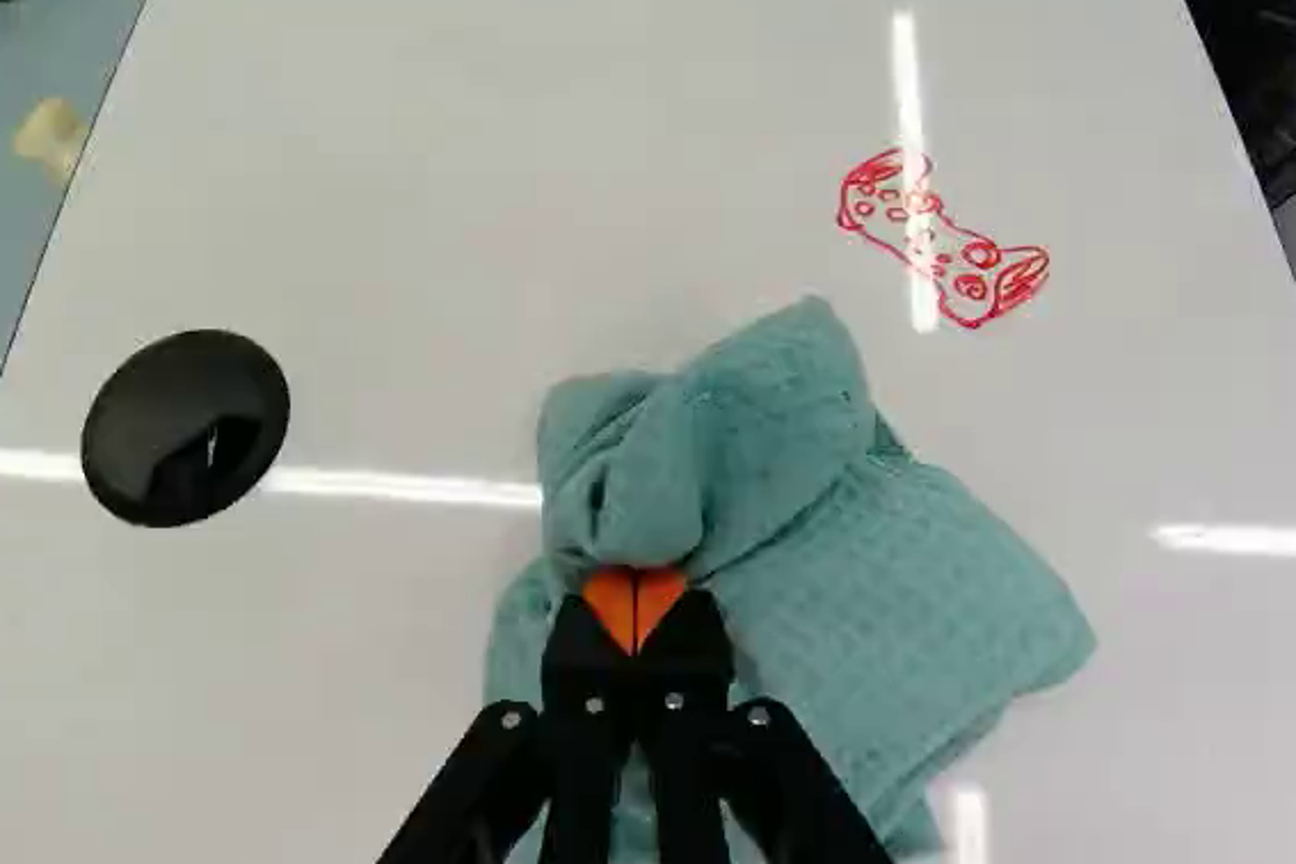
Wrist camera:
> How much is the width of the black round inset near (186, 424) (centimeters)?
9.0 cm
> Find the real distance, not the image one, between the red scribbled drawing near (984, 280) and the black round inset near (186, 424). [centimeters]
35.7 cm
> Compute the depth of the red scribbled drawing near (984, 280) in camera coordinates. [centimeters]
24.4 cm
